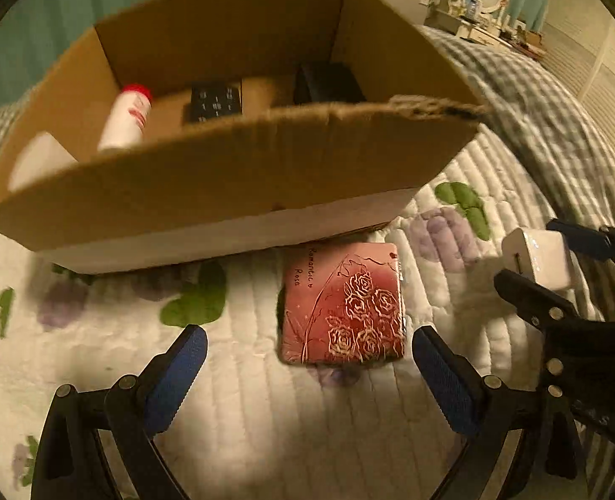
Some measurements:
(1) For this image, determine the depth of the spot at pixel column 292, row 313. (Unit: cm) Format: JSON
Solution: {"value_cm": 13.8}
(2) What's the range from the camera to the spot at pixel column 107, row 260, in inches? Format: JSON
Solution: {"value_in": 3.9}
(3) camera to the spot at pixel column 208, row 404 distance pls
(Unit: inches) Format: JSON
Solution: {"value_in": 4.3}
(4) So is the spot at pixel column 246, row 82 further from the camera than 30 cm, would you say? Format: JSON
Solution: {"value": false}
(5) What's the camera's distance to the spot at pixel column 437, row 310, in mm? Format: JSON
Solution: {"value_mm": 135}
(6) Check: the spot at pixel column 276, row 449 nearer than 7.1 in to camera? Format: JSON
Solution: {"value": true}
